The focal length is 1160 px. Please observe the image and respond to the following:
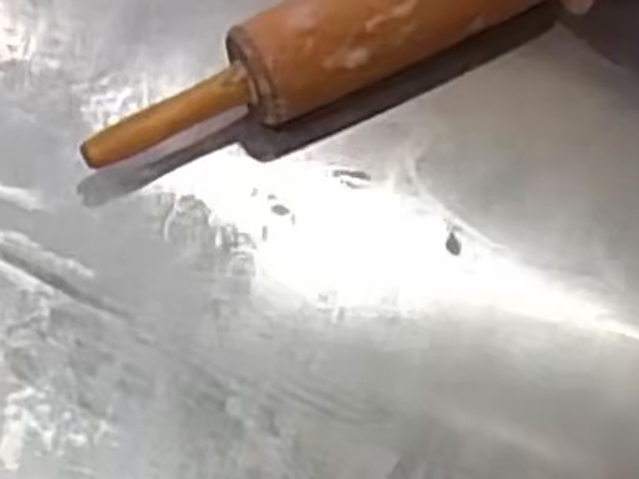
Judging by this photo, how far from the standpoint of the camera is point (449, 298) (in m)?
0.570

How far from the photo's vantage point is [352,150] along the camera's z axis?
591 mm

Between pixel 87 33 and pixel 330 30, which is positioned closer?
pixel 330 30

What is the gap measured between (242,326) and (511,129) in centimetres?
17.0

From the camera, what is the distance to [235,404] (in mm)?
544

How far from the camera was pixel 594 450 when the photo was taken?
547mm

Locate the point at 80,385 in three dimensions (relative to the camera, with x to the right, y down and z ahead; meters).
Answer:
(-0.112, 0.069, 0.542)

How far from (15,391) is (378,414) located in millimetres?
170

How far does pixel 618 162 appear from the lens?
23.54 inches

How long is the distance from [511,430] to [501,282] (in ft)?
0.232

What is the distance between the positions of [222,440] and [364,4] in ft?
0.714

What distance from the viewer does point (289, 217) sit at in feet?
1.894

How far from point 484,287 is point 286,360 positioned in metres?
0.102

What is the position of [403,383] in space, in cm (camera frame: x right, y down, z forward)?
(3.8, 6.7, 55.5)

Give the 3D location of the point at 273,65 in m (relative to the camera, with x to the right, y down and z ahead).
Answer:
(-0.022, -0.082, 0.545)

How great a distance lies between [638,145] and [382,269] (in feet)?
0.477

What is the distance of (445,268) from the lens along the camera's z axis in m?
0.575

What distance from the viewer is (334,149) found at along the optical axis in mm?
591

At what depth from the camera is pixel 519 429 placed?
21.65 inches

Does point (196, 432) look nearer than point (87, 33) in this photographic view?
Yes
